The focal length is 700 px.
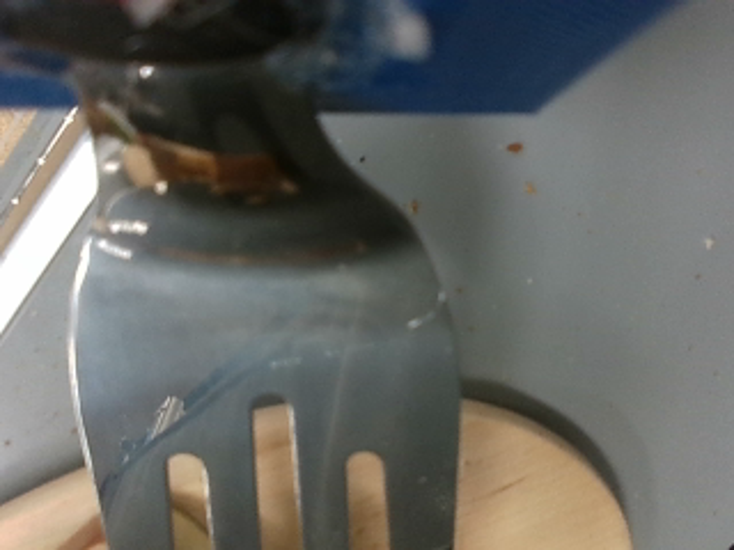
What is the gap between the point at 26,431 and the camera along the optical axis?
15.4 centimetres

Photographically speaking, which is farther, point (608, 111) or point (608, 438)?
point (608, 438)

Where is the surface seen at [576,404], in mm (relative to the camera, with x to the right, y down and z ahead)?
(47, 31, 165)

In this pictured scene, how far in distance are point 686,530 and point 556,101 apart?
4.51 inches

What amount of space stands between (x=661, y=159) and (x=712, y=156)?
1.1 centimetres

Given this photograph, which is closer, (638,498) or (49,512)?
(49,512)

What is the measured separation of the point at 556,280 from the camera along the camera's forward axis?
155mm

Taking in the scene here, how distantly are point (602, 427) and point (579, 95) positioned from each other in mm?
78

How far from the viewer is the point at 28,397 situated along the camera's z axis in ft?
0.499

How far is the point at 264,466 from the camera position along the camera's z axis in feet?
0.468

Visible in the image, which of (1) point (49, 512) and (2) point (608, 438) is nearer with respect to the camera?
(1) point (49, 512)

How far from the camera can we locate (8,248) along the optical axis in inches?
5.80

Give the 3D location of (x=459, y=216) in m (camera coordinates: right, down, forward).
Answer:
(0.017, -0.012, 0.149)

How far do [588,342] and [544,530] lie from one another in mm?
43

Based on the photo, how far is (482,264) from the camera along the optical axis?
15.3 cm

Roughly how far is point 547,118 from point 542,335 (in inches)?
1.90

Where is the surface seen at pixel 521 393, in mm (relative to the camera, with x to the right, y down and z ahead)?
(33, 28, 162)

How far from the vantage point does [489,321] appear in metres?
0.157

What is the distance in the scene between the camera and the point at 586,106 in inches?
5.71

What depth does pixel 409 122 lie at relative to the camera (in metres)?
0.143

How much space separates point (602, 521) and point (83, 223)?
0.128 m
